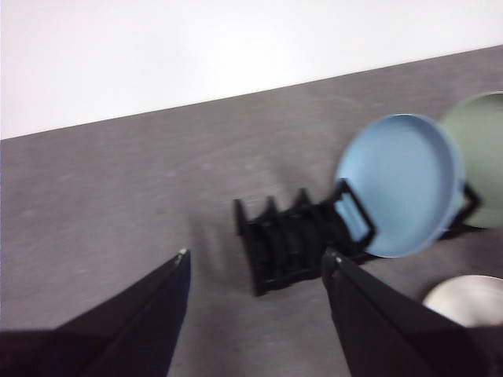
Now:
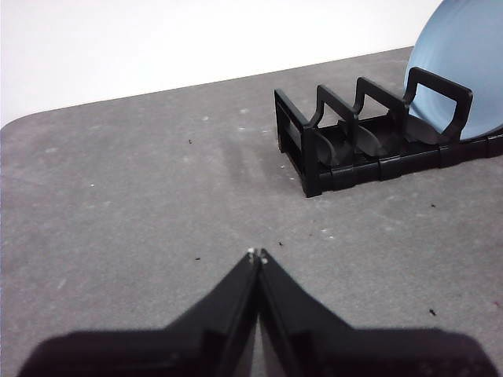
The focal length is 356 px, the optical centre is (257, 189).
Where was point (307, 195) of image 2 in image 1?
[256, 294]
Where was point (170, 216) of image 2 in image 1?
hidden
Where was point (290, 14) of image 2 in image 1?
[248, 47]
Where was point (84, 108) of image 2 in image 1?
[48, 140]
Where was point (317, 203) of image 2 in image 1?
[263, 304]
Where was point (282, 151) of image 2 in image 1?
[238, 234]
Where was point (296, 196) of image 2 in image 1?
[248, 295]
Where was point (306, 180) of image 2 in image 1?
[255, 288]
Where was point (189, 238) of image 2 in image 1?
hidden
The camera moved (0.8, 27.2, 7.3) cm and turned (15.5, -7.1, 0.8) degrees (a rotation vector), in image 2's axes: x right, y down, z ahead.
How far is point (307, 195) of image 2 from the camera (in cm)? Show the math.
In image 1: (256, 294)
Lens distortion: small
Without the rotation = (256, 294) rotated by (-15.5, 7.1, -0.8) degrees = (306, 412)
Parallax in y = 412 − 195 = 217 px
Pixels from centre = 412 − 189 = 223 px
Depth = (focal length × move down − pixels from centre × move ahead) / parallax = (356 × 27.2 − 223 × 7.3) / 217 = (9683.2 − 1627.9) / 217 = 8055.3 / 217 = 37.1 cm
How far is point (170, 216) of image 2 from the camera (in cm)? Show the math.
In image 1: hidden, so can't triangulate
Estimated depth ≈ 36.8 cm
